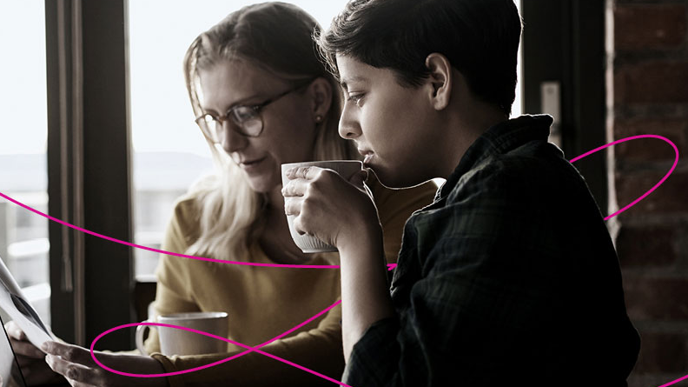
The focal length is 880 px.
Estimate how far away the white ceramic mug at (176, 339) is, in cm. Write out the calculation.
Edge pixels: (135, 336), (228, 333)
Actual span ≈ 12.3 cm
Span in pixels = √((228 - 135)² + (336 - 333)²) = 93 px
Distance from the camera = focal length × actual span / span in pixels = 880 × 12.3 / 93 = 116.4 cm
